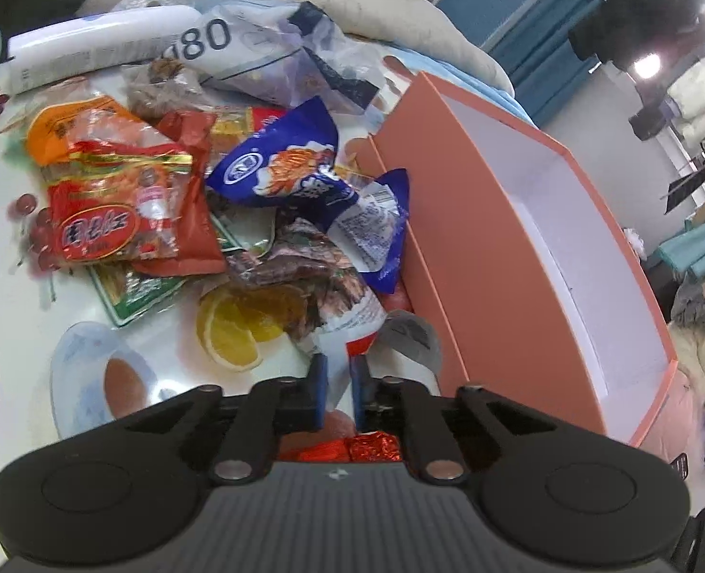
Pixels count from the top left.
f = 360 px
Taking depth into account, the spot at (x=416, y=429) and the spot at (x=114, y=51) are 37.2 centimeters apart.
The spot at (x=397, y=253) lies at roughly 27.9 centimeters from the camera.
Comparing the spot at (x=520, y=297) with the spot at (x=416, y=429), the nearer to the camera is the spot at (x=416, y=429).
